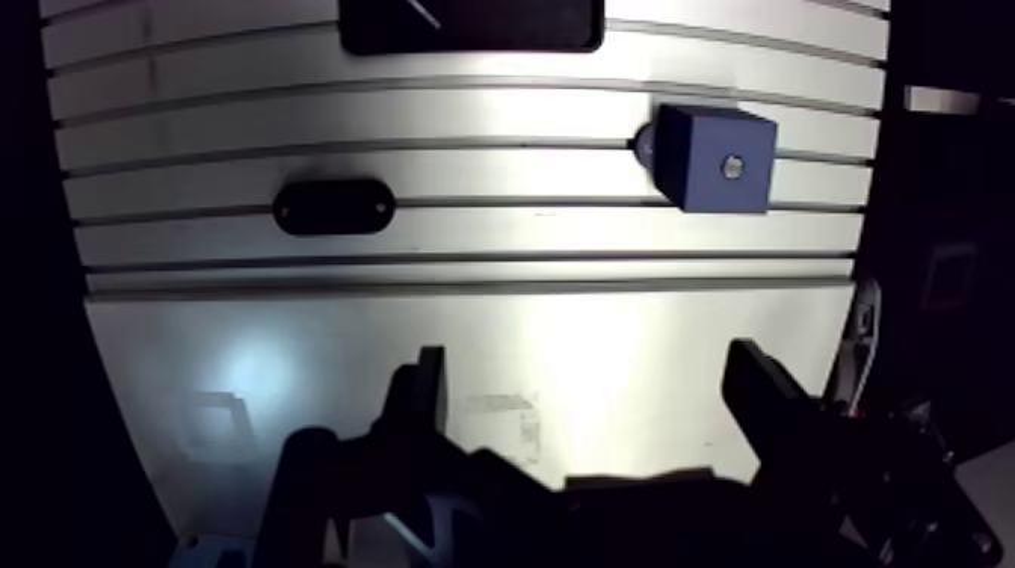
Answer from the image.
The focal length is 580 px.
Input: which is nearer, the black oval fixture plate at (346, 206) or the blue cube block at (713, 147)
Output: blue cube block
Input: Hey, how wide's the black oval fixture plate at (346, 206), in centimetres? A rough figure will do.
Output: 4
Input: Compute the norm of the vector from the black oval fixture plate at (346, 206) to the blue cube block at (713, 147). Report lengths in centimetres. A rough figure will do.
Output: 29
